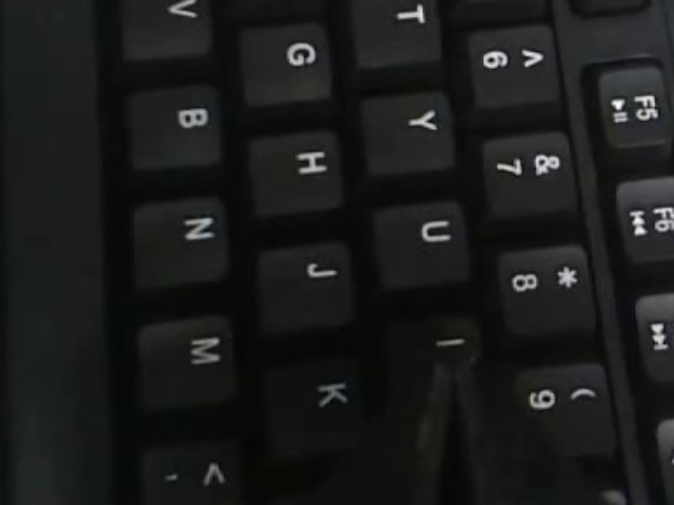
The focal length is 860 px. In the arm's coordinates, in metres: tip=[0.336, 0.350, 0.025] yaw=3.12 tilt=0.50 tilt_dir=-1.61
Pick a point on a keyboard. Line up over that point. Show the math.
Keyboard: pixel (292, 119)
Spot straight below the gripper: (447, 460)
Gap right in the picture ≈ -0.027 m
Gap up in the picture ≈ 0.055 m
Picture right, in the arm's axes = (cos(yaw), sin(yaw)) = (cos(3.12), sin(3.12)) = (-1.000, 0.022)
Picture up, in the arm's axes = (-sin(yaw), cos(yaw)) = (-0.022, -1.000)
Move = gap right * picture right + gap up * picture up = -0.027 * (-1.000, 0.022) + 0.055 * (-0.022, -1.000) = (0.026, -0.056) m
Target = tip + move = (0.336, 0.350) + (0.026, -0.056) = (0.362, 0.294) m
Distance to move = sqrt(0.026^2 + (-0.056)^2) = 0.062 m
Lined up before the move (within 0.02 m)? 0.062 >= 0.02, so no
